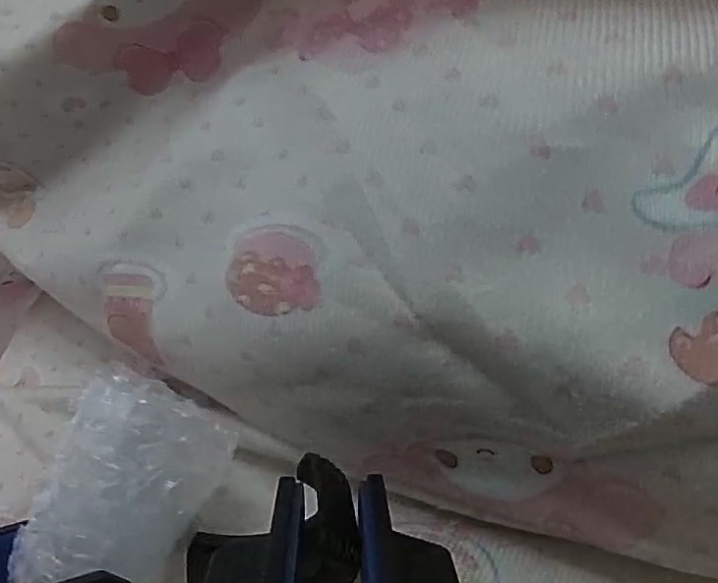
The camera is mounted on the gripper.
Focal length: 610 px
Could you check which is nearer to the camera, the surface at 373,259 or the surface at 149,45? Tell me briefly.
The closer one is the surface at 373,259.
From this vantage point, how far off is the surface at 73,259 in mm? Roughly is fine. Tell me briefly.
It's roughly 183 mm from the lens.
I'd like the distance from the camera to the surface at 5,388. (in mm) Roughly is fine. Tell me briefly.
It's about 227 mm away.
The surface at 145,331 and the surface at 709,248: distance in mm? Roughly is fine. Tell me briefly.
Roughly 142 mm in a straight line.
